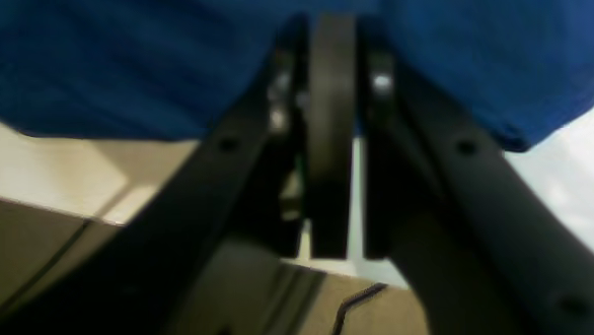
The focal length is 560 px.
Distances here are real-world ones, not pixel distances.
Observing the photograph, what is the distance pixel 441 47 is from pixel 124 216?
155 mm

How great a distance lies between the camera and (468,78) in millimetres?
161

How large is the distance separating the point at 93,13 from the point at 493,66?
140 mm

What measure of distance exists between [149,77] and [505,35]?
126 mm

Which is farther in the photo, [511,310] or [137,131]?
[137,131]

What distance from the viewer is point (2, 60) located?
226mm

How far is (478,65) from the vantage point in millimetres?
159

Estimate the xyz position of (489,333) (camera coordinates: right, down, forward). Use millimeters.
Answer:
(22, 19, 64)

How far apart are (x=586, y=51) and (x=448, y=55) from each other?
3.8cm

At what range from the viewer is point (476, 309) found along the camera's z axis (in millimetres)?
67

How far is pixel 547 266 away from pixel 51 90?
0.21 meters

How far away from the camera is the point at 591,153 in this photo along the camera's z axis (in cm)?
16.1

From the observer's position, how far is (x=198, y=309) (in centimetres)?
6.5

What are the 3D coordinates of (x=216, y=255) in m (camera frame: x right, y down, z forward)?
(-0.009, 0.010, 0.068)

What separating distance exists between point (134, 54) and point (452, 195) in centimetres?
16.0

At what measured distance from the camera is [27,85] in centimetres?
22.7

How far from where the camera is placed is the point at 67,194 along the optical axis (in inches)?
9.96

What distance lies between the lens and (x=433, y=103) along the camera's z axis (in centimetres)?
8.7

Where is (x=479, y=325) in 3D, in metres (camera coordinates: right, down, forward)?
(0.022, 0.019, 0.067)

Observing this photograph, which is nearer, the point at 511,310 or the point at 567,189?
the point at 511,310
